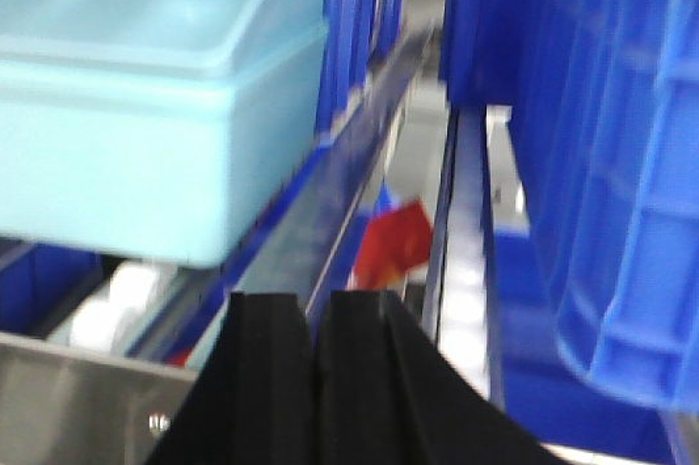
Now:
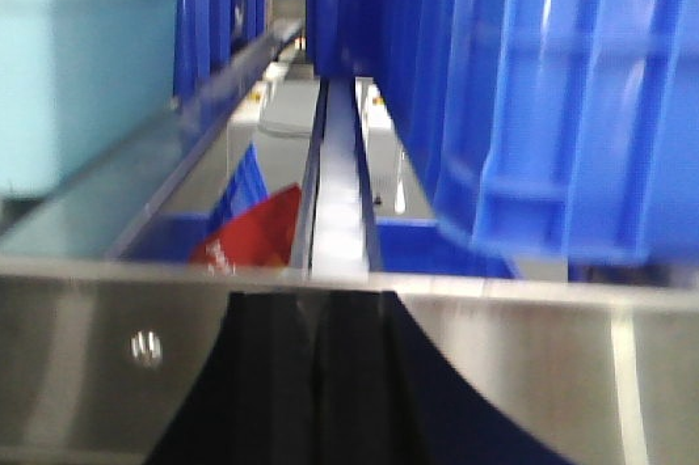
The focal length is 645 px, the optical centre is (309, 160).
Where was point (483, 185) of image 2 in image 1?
[603, 329]
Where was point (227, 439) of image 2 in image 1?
on the gripper
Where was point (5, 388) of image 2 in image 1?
hidden
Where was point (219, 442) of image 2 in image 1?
on the gripper
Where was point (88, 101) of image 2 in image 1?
[249, 173]
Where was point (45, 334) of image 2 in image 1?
hidden
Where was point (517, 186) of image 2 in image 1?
[636, 332]
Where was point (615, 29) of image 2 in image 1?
out of view
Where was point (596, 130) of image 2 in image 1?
out of view
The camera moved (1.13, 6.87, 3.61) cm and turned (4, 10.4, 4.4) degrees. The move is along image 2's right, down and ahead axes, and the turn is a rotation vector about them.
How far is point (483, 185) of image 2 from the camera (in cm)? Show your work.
In image 1: (603, 329)
Lens distortion: small
Corrected for the turn = (603, 329) rotated by (-4, -10.4, -4.4) degrees = (488, 348)
Disparity in y = 348 - 185 = 163 px
Pixels from centre = 348 - 160 = 188 px
Depth = (focal length · move down - pixels from centre · move ahead) / disparity = (645 · 6.87 - 188 · 3.61) / 163 = (4431.15 - 678.68) / 163 = 3752.47 / 163 = 23.0 cm
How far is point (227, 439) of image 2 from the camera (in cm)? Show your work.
In image 1: it moves with the camera, so can't triangulate
Depth by eye ≈ 7.6 cm
